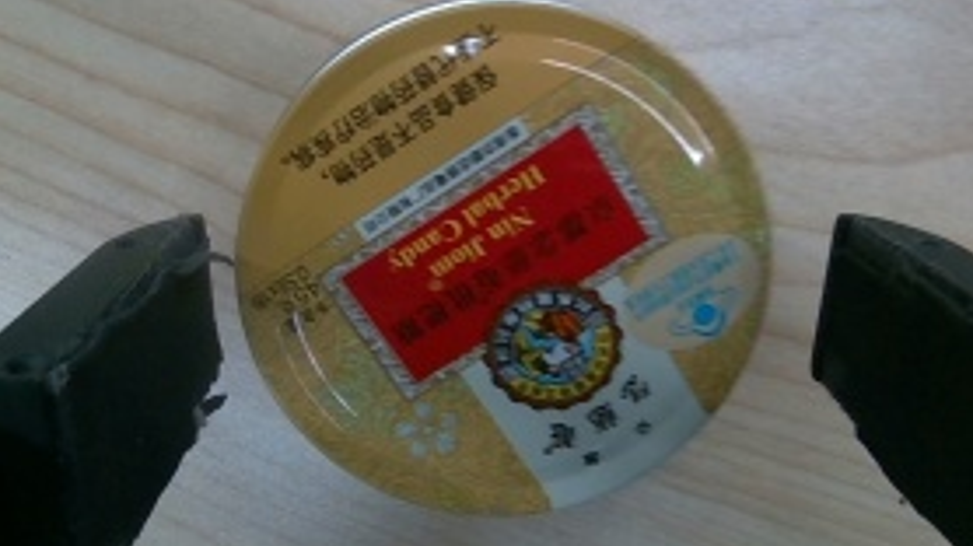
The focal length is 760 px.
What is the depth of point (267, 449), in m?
0.127
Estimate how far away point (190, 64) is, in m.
0.113
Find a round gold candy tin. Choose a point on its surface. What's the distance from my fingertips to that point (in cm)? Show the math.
Where the fingertips would meet: at (513, 257), depth ≈ 11.2 cm
Round gold candy tin: at (502, 229), depth ≈ 9.6 cm
Forward = object depth − fingertip depth = 9.6 − 11.2 = -1.6 cm
Right of the fingertips ≈ -0.3 cm
Down from the fingertips ≈ -0.4 cm
Distance = √(forward² + right² + down²) = √((-1.6)² + (-0.3)² + (-0.4)²) = 1.7 cm
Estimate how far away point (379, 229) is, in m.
0.096
